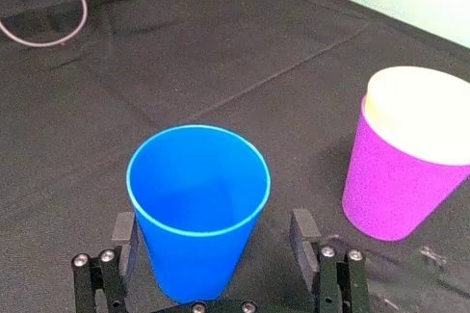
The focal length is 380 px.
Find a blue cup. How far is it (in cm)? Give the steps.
Pixel: (197, 180)
Edges: (180, 126), (229, 279)
Apparent size = √((229 - 180)² + (279 - 126)²) = 161 px
Real size ≈ 8.4 cm
Distance from the camera = focal length × real size / apparent size = 380 × 8.4 / 161 = 19.8 cm
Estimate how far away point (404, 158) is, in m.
0.183
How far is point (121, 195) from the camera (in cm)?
26.0
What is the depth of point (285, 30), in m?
0.442
